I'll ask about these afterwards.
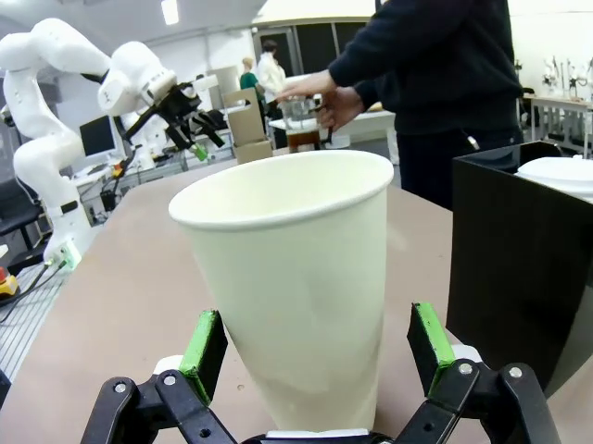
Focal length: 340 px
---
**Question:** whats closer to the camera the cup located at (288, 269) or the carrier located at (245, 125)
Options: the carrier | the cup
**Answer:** the cup

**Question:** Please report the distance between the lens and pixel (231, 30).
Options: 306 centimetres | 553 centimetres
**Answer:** 553 centimetres

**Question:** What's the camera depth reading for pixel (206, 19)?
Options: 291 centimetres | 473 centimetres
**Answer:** 473 centimetres

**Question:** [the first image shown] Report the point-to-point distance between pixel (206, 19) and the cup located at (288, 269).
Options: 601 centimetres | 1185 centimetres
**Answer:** 601 centimetres

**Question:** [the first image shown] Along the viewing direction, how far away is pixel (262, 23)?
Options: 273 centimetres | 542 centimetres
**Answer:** 542 centimetres

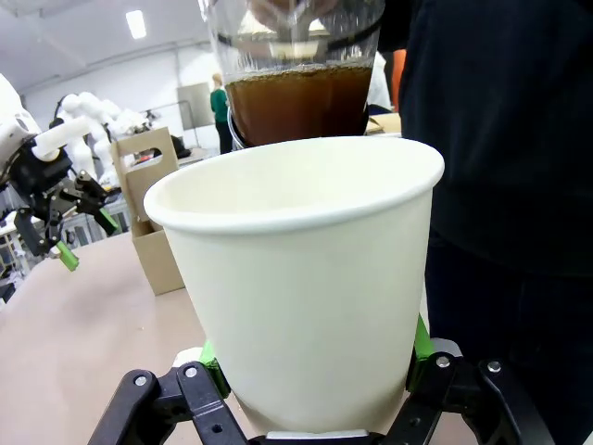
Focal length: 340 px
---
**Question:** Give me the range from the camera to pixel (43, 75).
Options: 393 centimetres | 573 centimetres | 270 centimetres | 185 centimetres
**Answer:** 393 centimetres

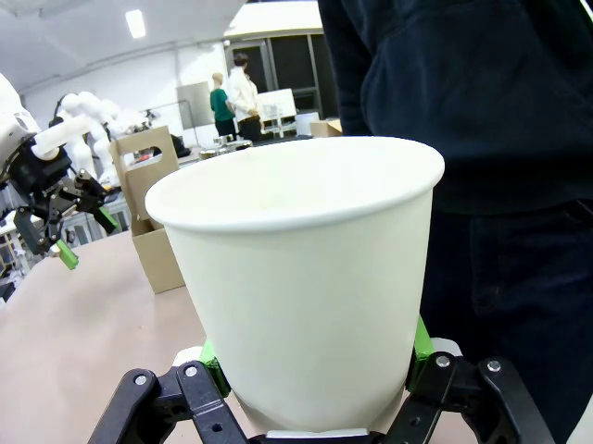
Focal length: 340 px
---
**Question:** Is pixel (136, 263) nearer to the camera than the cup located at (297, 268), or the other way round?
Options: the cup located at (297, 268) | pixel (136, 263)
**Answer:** the cup located at (297, 268)

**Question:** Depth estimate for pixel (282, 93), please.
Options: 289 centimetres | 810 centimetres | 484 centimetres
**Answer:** 484 centimetres

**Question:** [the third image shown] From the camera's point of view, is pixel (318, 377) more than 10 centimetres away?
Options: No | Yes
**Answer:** No

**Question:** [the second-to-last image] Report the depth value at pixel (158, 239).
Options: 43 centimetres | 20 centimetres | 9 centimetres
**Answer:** 43 centimetres

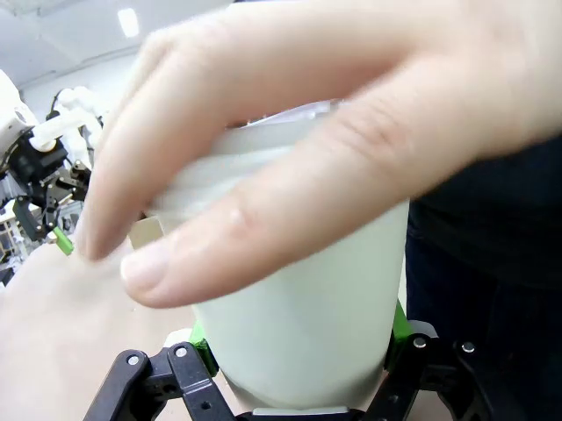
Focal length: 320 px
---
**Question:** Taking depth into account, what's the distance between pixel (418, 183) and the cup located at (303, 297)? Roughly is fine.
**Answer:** 4 centimetres

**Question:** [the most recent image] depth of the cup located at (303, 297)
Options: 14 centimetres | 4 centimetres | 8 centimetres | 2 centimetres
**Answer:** 8 centimetres

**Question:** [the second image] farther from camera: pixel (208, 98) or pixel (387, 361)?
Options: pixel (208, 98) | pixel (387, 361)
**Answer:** pixel (208, 98)

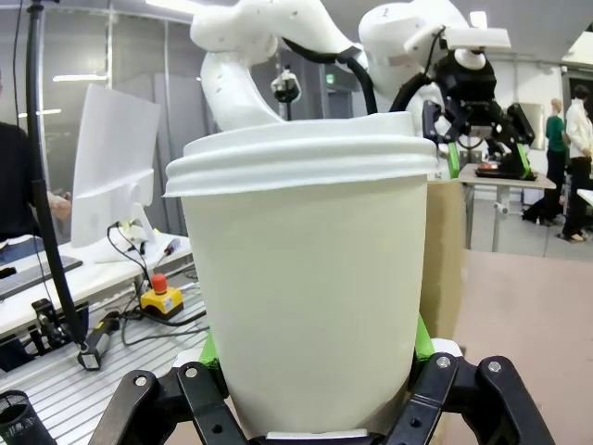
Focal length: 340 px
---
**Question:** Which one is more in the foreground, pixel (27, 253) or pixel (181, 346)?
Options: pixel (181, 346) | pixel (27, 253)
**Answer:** pixel (181, 346)

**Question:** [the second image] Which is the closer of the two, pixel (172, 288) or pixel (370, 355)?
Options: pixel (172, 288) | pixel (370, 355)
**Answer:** pixel (370, 355)

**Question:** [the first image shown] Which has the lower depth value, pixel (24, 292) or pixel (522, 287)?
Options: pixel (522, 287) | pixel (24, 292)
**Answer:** pixel (522, 287)

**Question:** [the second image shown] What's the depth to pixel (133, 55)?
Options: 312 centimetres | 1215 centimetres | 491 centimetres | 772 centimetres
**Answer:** 491 centimetres

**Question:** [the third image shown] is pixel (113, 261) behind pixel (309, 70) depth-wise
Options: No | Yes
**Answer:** No

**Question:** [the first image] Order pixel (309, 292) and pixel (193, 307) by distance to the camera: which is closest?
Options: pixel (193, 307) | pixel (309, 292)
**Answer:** pixel (309, 292)

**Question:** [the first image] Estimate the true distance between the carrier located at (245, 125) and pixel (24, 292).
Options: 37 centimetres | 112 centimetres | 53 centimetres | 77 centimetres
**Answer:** 77 centimetres

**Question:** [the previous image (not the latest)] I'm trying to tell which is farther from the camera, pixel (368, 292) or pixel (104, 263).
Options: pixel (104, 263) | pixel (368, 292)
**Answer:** pixel (104, 263)

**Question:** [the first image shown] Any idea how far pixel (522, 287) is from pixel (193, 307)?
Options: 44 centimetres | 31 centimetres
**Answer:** 31 centimetres

